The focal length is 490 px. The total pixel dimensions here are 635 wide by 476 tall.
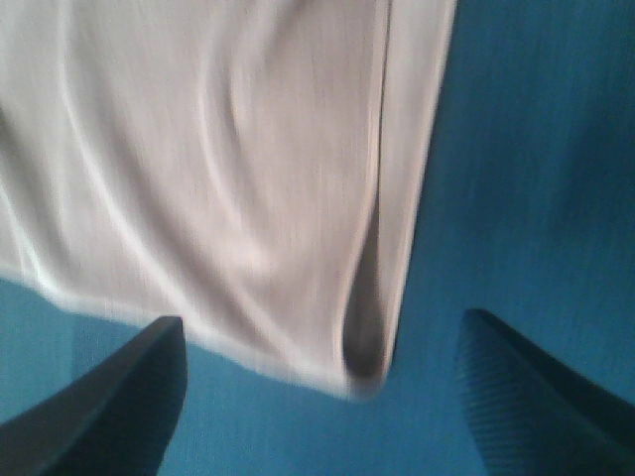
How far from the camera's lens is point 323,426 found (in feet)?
0.783

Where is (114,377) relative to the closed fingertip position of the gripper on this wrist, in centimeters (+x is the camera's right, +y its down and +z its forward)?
(-3.6, -0.4, -3.3)

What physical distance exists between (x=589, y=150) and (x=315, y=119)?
103mm

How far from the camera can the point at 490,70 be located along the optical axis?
0.179 m

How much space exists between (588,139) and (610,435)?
0.424 ft

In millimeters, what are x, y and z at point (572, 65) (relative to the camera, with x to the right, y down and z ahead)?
(86, -52, 169)

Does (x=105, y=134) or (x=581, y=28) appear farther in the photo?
(x=105, y=134)

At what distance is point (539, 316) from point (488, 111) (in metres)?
0.080

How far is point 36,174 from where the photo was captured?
27.8cm

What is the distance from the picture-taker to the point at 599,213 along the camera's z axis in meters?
0.174

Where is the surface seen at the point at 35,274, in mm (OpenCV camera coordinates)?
(-166, 31, 295)

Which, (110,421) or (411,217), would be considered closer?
(110,421)

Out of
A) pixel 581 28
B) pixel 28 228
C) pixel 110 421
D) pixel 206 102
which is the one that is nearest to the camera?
pixel 110 421

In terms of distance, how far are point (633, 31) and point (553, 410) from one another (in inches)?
5.42

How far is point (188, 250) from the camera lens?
0.249m

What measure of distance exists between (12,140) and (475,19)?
0.249m

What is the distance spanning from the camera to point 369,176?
204 millimetres

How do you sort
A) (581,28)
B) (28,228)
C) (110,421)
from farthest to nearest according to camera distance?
(28,228)
(581,28)
(110,421)

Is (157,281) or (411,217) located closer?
(411,217)

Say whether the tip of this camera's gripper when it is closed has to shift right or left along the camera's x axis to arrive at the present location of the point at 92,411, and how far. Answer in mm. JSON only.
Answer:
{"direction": "left", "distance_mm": 35}

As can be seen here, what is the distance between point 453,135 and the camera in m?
0.188

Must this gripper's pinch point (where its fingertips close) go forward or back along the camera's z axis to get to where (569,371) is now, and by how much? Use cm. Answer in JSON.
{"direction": "back", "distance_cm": 3.1}

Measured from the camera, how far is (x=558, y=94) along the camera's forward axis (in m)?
0.172

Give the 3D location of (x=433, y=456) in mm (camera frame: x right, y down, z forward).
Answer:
(51, 103, 220)

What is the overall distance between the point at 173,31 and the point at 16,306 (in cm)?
20.1

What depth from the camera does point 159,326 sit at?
0.357 feet

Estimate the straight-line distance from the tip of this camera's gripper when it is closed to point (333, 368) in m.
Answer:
0.116
